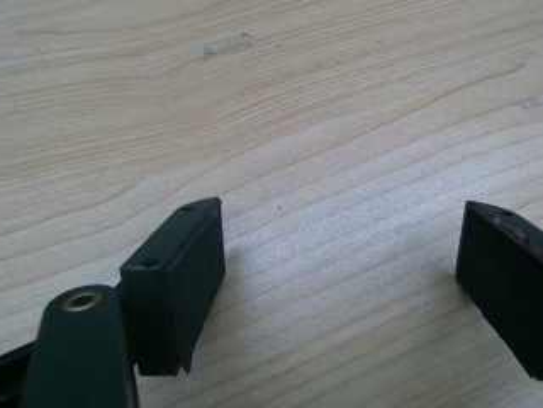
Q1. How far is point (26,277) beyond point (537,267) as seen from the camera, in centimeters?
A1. 5.3

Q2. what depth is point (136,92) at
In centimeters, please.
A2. 14.6

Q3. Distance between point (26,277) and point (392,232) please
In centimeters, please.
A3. 10.9

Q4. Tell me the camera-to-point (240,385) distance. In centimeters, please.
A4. 9.5

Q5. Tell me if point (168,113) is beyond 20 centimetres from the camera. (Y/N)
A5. N

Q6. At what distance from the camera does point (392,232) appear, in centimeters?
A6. 11.2

